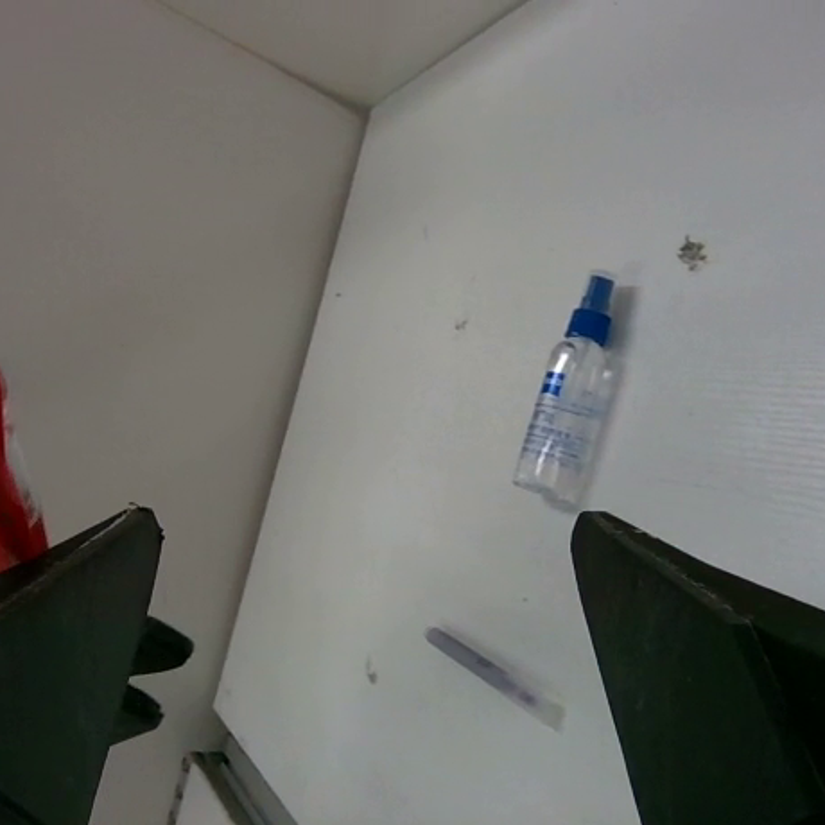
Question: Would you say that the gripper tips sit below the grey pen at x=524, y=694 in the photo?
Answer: No.

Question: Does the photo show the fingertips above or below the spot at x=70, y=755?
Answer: Above.

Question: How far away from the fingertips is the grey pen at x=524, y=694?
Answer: 0.29m.

